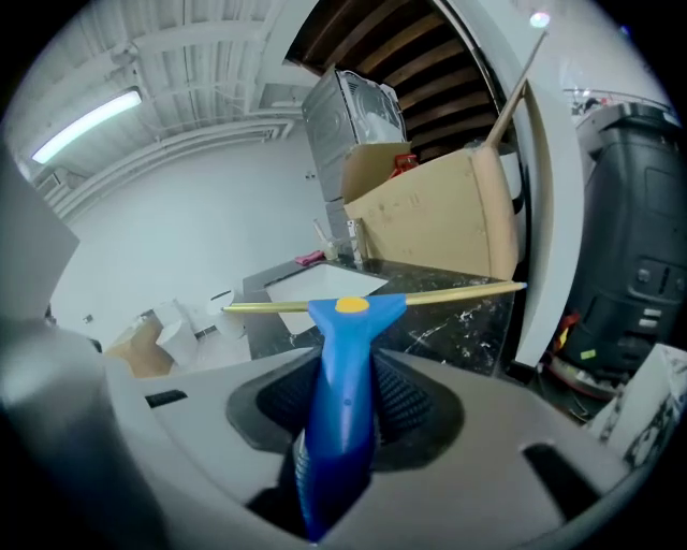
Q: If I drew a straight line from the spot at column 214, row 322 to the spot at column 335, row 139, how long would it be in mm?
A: Best guess: 2215 millimeters.
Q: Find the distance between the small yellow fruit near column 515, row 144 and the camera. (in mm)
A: I can't see the small yellow fruit here.
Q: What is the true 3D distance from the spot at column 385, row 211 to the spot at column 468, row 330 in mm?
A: Best guess: 382 millimeters.
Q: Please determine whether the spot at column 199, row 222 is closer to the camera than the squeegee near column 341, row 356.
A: Nope.
